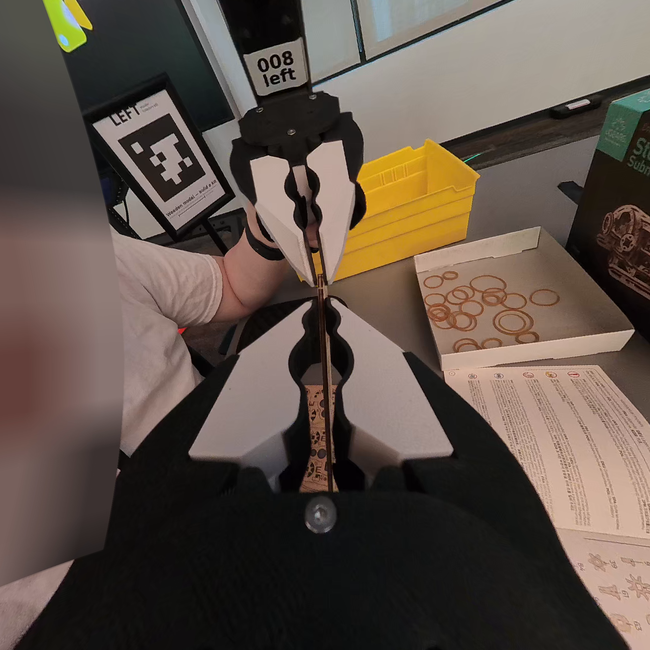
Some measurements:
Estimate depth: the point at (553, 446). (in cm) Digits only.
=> 22.1
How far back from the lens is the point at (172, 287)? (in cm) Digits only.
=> 36.0
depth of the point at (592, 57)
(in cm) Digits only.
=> 195.9
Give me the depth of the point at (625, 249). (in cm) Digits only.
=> 26.9
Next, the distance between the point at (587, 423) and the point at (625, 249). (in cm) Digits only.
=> 17.9
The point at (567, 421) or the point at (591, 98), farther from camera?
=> point at (591, 98)
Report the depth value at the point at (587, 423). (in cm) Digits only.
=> 22.6
